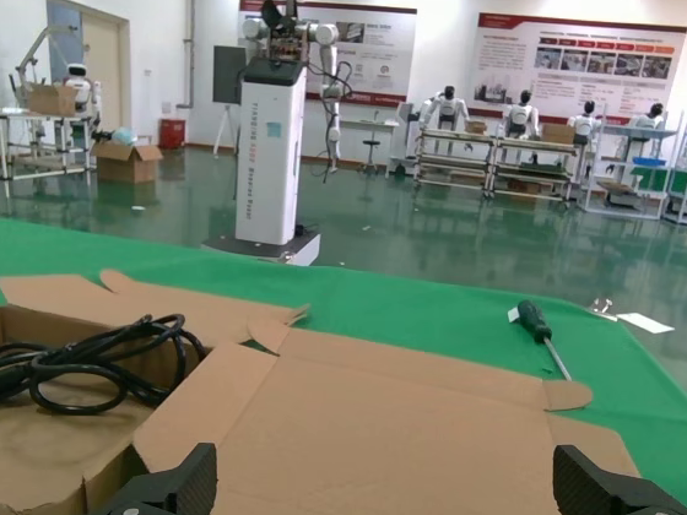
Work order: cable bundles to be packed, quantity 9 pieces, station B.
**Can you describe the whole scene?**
An open cardboard box with a black cable inside sits on a green surface, with a screwdriver lying nearby. Behind it is a large room with a shiny green floor, where a tall white robot stands. More robots, workbenches and big wall posters are further back.

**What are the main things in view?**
Cardboard box, black cable, screwdriver, green cloth, robots, wall posters

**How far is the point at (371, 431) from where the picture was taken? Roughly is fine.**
0.4 metres

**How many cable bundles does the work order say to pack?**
The work order says to pack 9 pieces.

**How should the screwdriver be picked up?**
Grip it around its thick handle and lift it with the metal tip pointing away from people.

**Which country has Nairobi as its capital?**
Kenya

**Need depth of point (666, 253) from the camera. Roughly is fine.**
4.3 metres

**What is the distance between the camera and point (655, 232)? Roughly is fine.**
5.0 metres

